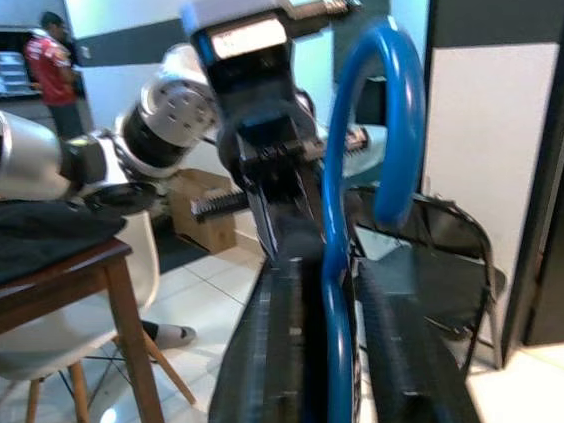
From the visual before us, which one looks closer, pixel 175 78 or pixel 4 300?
pixel 175 78

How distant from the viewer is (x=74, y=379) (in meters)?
0.979

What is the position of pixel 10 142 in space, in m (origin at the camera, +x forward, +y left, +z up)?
(0.300, 0.197, 0.050)

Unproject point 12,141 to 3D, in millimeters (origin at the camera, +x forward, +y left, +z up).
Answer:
(301, 196, 51)

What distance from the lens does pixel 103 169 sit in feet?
1.160

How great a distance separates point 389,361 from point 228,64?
0.506 ft

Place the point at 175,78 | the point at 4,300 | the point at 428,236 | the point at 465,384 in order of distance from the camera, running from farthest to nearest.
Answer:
the point at 428,236, the point at 4,300, the point at 175,78, the point at 465,384

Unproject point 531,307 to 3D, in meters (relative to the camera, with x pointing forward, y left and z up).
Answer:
(1.068, -0.676, -0.260)

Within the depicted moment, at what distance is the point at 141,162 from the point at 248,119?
19.6cm

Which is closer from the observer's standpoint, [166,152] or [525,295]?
[166,152]

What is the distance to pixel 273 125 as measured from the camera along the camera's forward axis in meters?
0.182

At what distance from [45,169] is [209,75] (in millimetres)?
204

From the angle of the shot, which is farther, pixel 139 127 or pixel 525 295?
pixel 525 295

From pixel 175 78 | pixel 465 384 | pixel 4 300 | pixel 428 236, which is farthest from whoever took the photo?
pixel 428 236

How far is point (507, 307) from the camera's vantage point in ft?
3.460

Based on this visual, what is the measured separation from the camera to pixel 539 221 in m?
0.967

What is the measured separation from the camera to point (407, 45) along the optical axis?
0.247ft

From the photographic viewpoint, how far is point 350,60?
84 mm

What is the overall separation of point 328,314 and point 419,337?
21mm

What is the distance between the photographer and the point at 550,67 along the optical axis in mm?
877

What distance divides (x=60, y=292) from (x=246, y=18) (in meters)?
0.588

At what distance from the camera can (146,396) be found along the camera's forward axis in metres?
0.811

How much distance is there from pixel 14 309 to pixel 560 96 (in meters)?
1.123
